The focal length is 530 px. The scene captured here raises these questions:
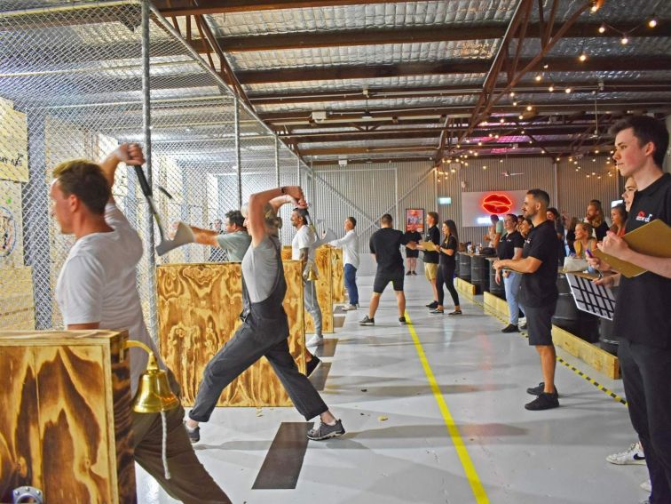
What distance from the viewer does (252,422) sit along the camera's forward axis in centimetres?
454

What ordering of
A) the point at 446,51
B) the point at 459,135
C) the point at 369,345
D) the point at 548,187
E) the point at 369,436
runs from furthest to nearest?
the point at 548,187
the point at 459,135
the point at 446,51
the point at 369,345
the point at 369,436

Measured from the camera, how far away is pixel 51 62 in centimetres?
779

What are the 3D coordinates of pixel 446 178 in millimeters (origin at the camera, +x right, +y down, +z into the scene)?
(4412, -2941, 21219)

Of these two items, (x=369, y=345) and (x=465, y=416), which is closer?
(x=465, y=416)

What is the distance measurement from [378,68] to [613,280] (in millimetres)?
7098

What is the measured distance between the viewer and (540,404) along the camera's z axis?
4.64 metres

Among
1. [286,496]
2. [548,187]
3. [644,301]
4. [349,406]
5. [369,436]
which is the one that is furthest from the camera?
[548,187]

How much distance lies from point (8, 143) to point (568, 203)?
19601 millimetres

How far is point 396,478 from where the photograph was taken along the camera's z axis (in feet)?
11.2

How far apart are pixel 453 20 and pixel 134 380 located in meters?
7.26

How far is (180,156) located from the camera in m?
13.0

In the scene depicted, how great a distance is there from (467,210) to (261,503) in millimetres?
19142

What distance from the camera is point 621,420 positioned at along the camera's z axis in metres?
4.31

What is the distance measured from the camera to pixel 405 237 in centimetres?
945

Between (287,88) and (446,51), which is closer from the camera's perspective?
(446,51)

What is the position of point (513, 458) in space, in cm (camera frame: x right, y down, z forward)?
(124, 143, 369)

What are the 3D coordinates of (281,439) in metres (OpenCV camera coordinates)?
(-0.42, 1.46, 4.14)

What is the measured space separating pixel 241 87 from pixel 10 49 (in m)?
3.83

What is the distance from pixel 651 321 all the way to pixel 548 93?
11084mm

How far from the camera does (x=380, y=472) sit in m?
3.51

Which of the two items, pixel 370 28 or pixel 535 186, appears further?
pixel 535 186

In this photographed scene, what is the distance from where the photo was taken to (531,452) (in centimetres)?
378
